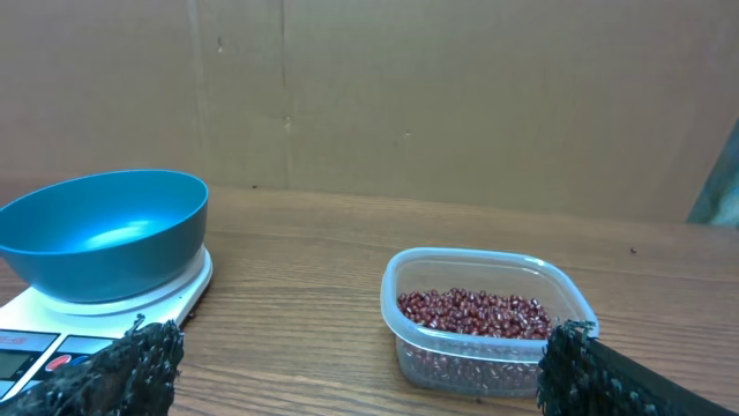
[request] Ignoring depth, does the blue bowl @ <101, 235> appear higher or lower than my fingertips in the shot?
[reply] The blue bowl @ <101, 235> is higher in the shot.
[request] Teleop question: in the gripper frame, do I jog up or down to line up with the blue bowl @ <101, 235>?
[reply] Move down.
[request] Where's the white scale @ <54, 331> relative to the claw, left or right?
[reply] Left, judging by the image.
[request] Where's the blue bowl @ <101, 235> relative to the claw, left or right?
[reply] Left, judging by the image.
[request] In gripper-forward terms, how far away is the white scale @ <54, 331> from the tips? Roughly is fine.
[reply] Around 0.16 m to go.
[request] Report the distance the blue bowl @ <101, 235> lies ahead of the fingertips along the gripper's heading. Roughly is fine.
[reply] About 0.27 m, forward only.
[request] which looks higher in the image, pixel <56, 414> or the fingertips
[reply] In the image, the fingertips appear higher than pixel <56, 414>.
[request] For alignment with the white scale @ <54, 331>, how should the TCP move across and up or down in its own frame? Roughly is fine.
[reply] Move 0.26 m left and 0.15 m down.
